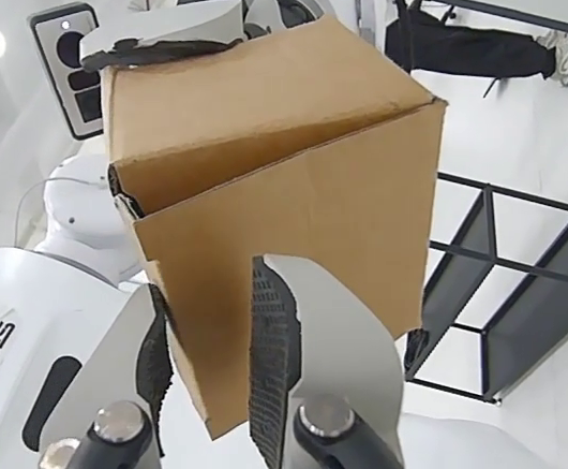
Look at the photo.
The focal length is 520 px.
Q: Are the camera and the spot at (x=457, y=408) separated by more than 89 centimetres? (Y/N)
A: Y
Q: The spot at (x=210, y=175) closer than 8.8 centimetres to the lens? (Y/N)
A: N
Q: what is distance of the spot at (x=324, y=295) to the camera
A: 10.8 centimetres
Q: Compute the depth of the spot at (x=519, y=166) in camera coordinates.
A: 265.9 centimetres
